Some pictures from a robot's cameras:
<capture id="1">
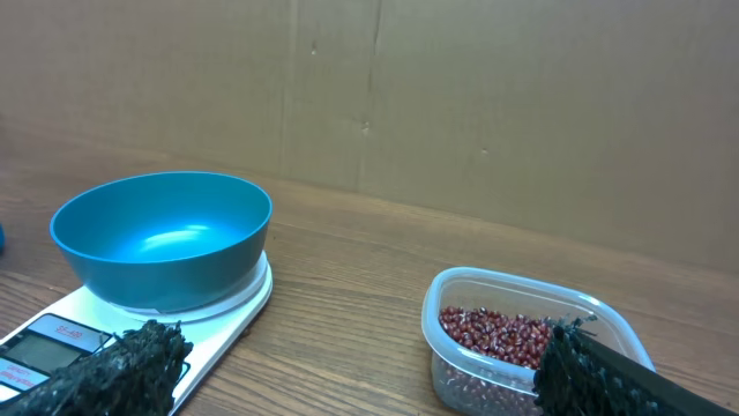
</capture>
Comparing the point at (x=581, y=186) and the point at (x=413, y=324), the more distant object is the point at (x=581, y=186).
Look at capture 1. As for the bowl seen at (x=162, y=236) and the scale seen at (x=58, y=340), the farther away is the bowl.
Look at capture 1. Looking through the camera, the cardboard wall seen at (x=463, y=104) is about 55.9 cm away.
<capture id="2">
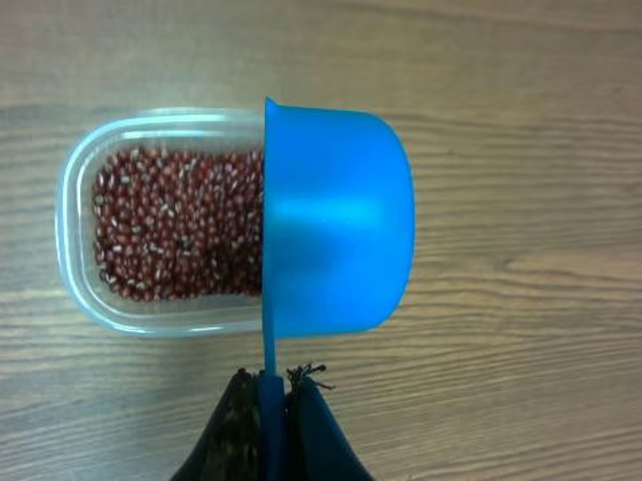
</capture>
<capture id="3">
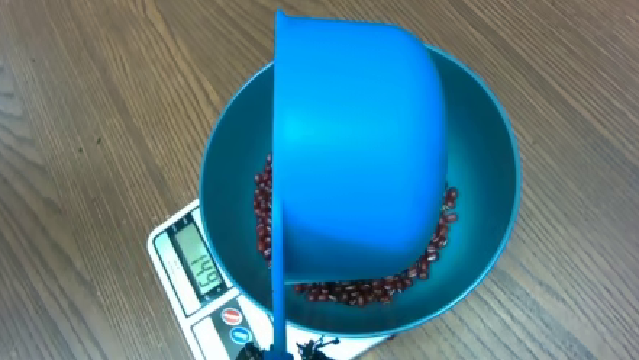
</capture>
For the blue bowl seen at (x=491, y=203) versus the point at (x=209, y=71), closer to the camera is the blue bowl seen at (x=491, y=203).
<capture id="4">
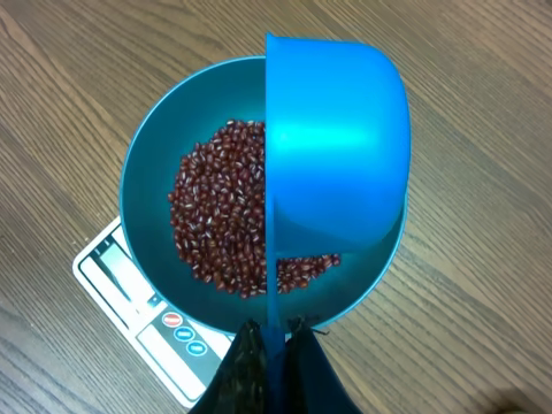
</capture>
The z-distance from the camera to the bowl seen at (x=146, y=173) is 24.2 cm.
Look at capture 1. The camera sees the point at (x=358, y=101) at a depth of 59.9 cm.
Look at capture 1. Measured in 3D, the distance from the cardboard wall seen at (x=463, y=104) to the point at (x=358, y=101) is 16.4 cm.
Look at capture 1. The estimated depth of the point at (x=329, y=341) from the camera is 34.0 cm.
